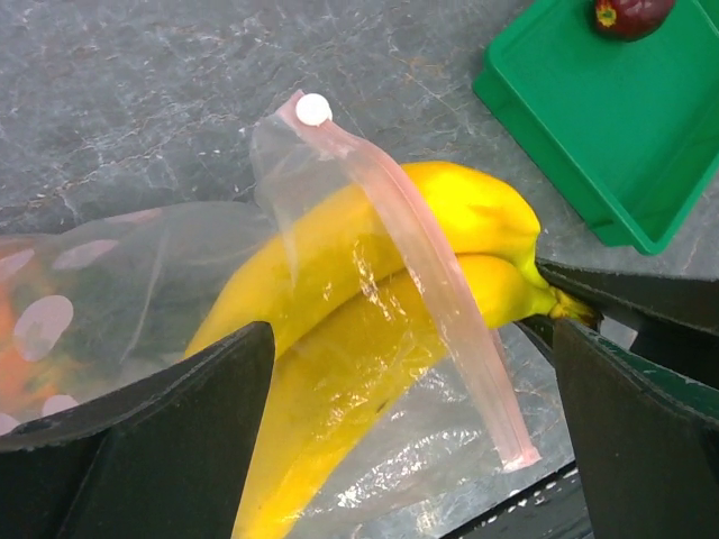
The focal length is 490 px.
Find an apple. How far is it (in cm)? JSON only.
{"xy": [617, 23], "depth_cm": 48.7}
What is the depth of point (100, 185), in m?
0.343
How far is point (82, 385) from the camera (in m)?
0.309
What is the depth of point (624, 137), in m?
0.524
